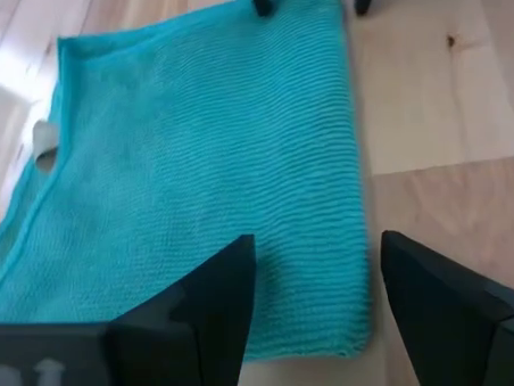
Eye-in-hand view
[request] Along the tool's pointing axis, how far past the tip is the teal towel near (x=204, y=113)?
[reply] Estimated 4.7 cm.
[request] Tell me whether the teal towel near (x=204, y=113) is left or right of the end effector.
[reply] Hmm, left.
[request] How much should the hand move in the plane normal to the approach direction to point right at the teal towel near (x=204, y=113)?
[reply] Shift 4.0 cm to the left and 3.3 cm up.
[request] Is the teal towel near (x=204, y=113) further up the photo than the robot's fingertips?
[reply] Yes.
